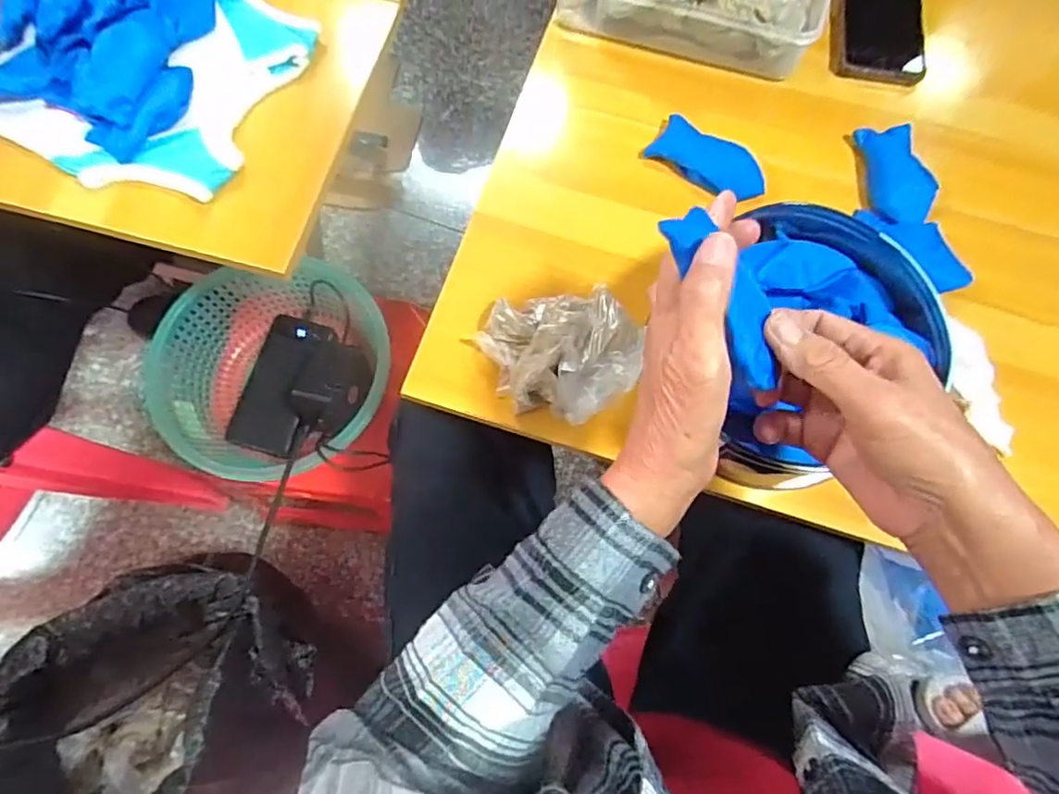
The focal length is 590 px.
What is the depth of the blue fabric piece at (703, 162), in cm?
49.5
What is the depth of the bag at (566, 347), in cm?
43.4
